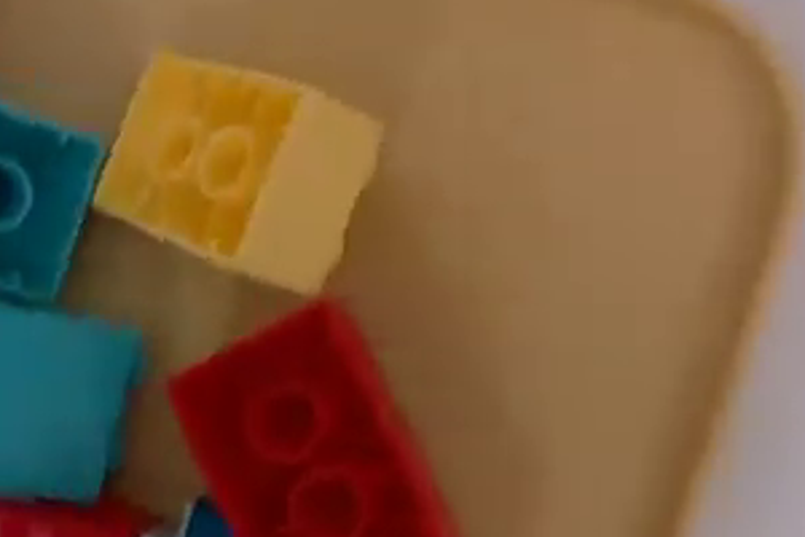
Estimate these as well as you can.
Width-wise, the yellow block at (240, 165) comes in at 3.2 cm.
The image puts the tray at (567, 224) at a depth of 19.6 cm.
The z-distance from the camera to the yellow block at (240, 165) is 18.3 cm.
